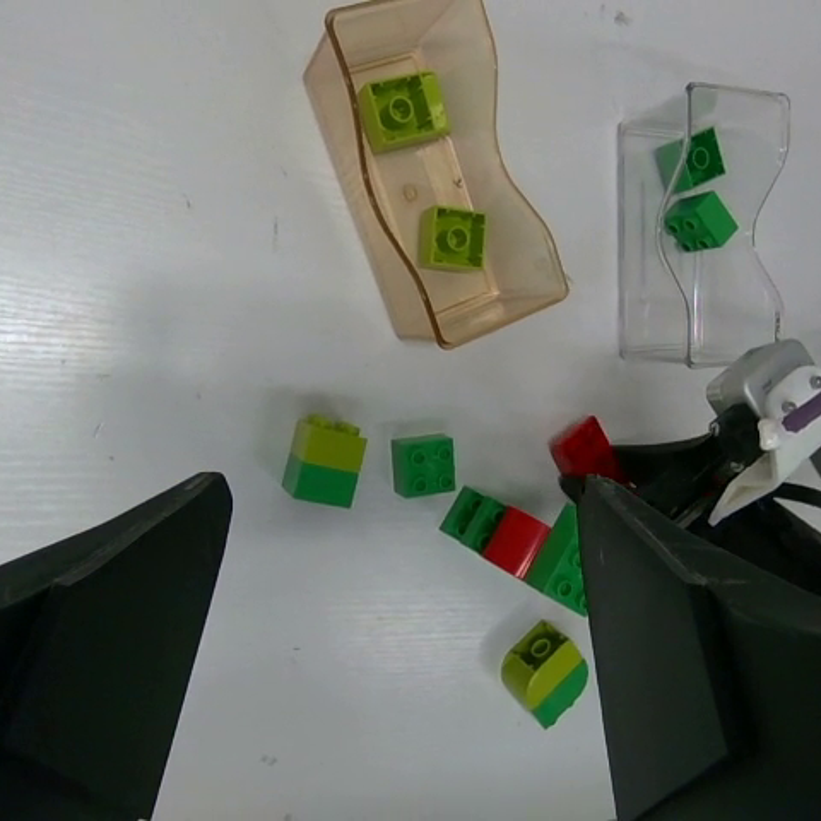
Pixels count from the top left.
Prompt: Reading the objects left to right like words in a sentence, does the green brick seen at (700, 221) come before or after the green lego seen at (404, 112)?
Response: after

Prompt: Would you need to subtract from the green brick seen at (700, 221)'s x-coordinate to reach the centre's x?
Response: yes

